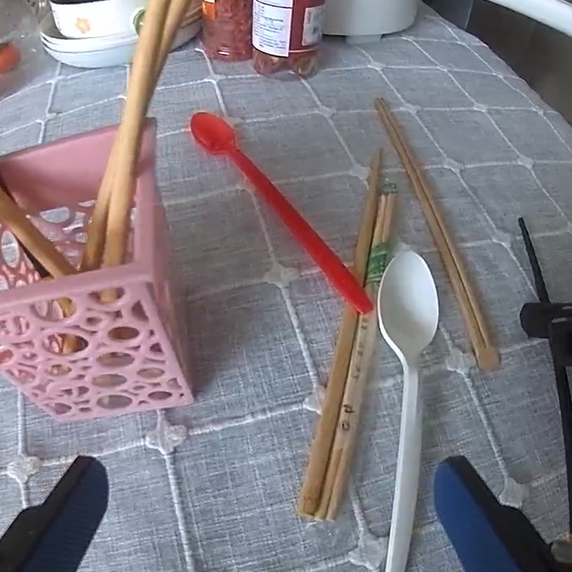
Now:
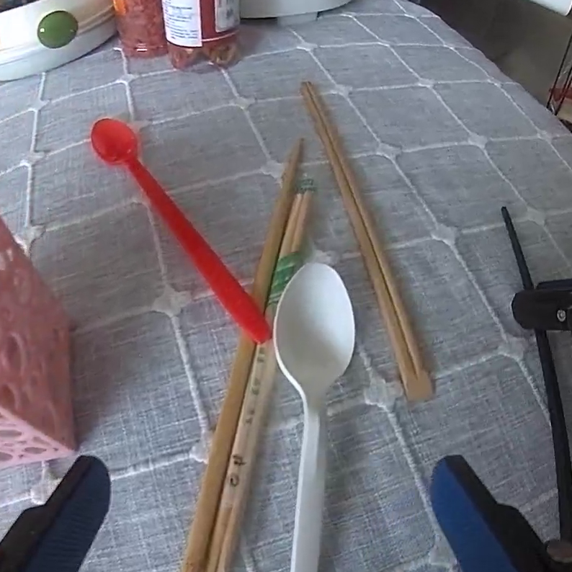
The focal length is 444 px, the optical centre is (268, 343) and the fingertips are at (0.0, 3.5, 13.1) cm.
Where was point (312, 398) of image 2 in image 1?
[410, 360]
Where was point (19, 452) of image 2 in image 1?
[141, 397]
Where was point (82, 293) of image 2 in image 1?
[193, 264]
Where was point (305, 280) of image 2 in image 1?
[399, 265]
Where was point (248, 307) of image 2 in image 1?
[351, 283]
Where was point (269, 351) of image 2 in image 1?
[371, 320]
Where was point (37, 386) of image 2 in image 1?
[175, 334]
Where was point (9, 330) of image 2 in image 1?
[164, 275]
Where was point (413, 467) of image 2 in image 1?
[486, 423]
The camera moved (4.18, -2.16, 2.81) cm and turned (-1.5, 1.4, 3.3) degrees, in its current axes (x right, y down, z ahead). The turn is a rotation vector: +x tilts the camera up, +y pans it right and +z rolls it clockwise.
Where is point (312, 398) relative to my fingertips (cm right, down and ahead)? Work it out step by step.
Match in image 1: (410, 360)
Lens distortion: small
With the camera's turn undone = (410, 360) rotated by (1.5, -1.4, -3.3) degrees = (398, 340)
Disparity in x = 398 - 312 = 86 px
Pixels from centre = 398 - 268 = 130 px
Depth = (focal length · move right - pixels from centre · move ahead) / disparity = (444 · 4.18 - 130 · 2.81) / 86 = (1855.92 - 365.3) / 86 = 1490.62 / 86 = 17.3 cm
Right of the camera = (x - centre x) · depth / focal length = (312 - 268) · 17.3 / 444 = 1.7 cm
Down from the camera = (y - centre y) · depth / focal length = (398 - 343) · 17.3 / 444 = 2.1 cm
From the fingertips = (right, down, depth) - fingertips = (1.7, 2.1, 17.3) - (0.0, 3.5, 13.1) = (1.7, -1.4, 4.2) cm
Between the fingers? no
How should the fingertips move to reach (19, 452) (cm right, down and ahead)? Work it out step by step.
Match in image 1: (141, 397)
Lens distortion: too large to triangulate
Estimated depth ≈ 15.0 cm
Right of the camera ≈ -9.8 cm
Down from the camera ≈ 4.3 cm
From the fingertips = (right, down, depth) - fingertips = (-9.8, 4.3, 15.0) - (0.0, 3.5, 13.1) = (-9.8, 0.8, 1.9) cm
Between the fingers? no
